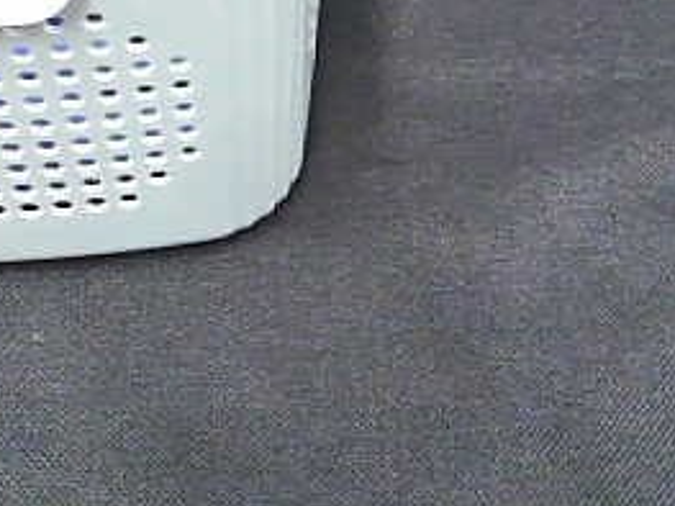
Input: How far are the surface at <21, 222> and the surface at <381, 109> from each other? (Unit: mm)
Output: 139 mm
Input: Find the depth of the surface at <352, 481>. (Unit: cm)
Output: 37.7 cm
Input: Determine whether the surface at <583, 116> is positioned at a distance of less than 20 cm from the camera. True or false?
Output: False
